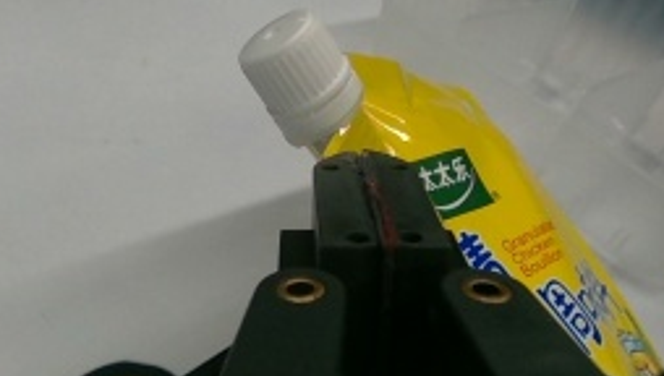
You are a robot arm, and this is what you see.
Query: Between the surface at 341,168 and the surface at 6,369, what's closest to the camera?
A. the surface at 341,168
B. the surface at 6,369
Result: A
